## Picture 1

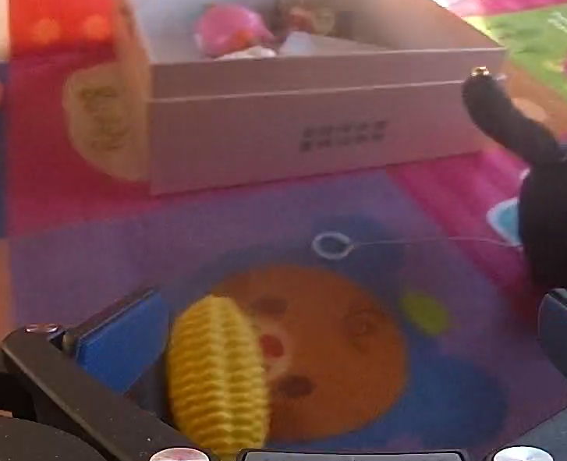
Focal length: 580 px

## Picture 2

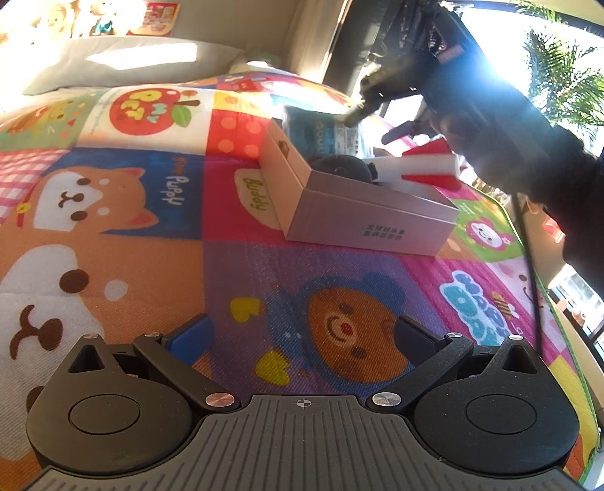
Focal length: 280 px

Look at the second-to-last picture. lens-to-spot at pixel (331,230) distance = 27 centimetres.
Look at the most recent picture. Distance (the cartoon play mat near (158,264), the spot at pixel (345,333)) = 14 centimetres.
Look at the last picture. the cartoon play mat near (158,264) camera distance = 18 centimetres.
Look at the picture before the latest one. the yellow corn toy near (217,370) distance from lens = 17 centimetres.
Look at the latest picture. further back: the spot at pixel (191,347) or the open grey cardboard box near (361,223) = The open grey cardboard box near (361,223).
